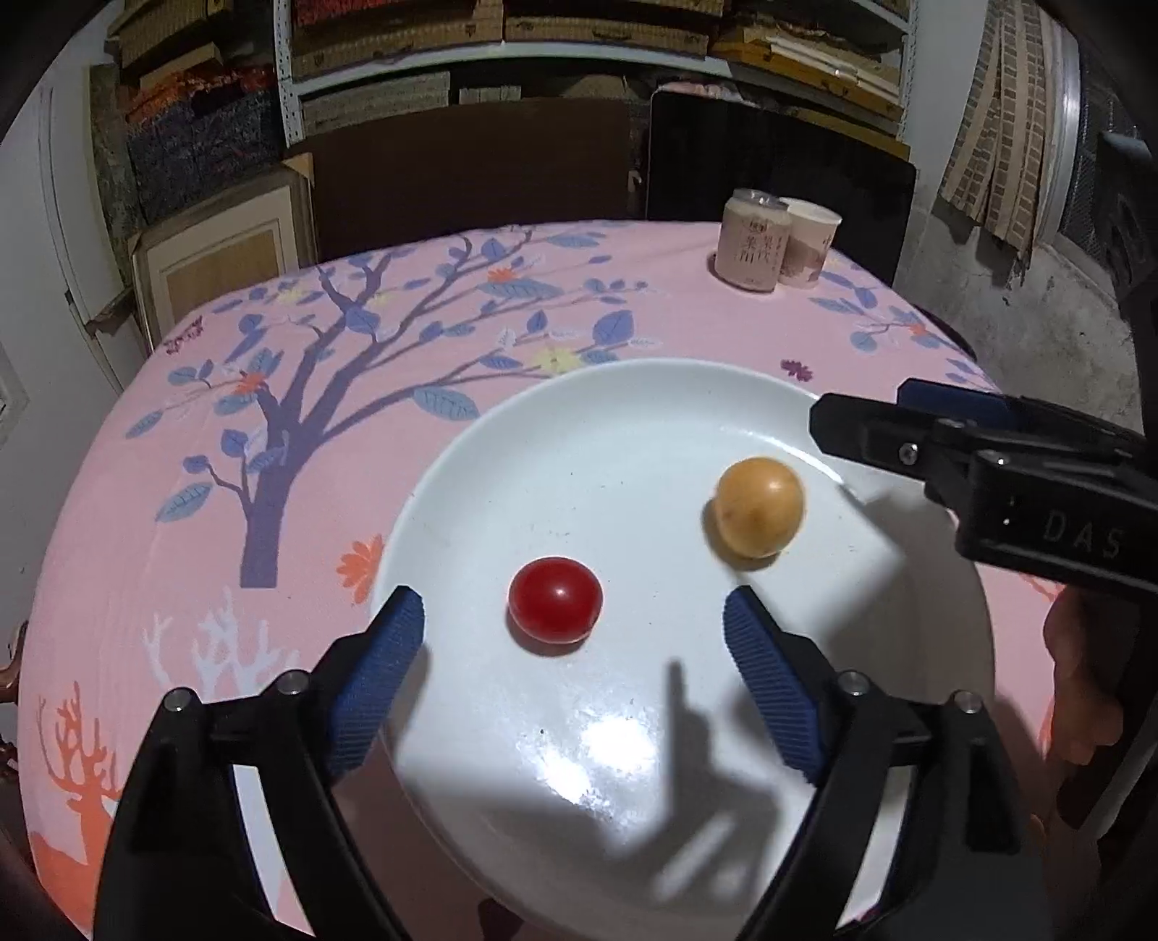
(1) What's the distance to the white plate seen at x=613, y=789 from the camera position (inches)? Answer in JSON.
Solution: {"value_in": 4.8}
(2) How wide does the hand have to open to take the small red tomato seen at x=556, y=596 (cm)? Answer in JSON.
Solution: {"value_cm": 3.0}
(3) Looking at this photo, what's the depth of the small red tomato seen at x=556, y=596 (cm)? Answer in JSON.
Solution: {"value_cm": 13.9}
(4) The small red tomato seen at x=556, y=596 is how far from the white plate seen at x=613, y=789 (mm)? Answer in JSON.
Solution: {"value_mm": 71}
